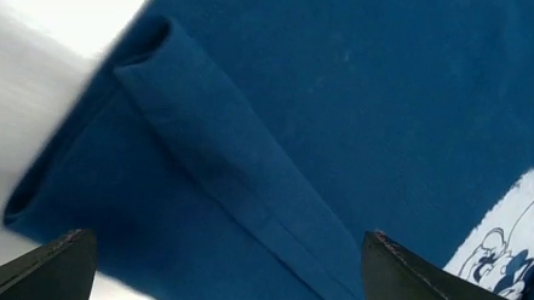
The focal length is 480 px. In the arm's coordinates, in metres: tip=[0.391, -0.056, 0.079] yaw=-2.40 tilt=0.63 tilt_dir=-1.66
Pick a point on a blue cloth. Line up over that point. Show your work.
Blue cloth: pixel (406, 65)
Spot straight below the gripper: (161, 169)
Gap right in the image ~ 0.128 m
Gap up in the image ~ 0.030 m
Image right, in the arm's axes = (cos(yaw), sin(yaw)) = (cos(-2.40), sin(-2.40)) = (-0.737, -0.675)
Image up, in the arm's axes = (-sin(yaw), cos(yaw)) = (0.675, -0.737)
Move = gap right * image right + gap up * image up = 0.128 * (-0.737, -0.675) + 0.030 * (0.675, -0.737) = (-0.074, -0.109) m
Goal = tip + move = (0.391, -0.056) + (-0.074, -0.109) = (0.317, -0.165) m
Distance to move = sqrt((-0.074)**2 + (-0.109)**2) = 0.132 m
Lined up already (within 0.02 m)? 0.132 >= 0.02, so no
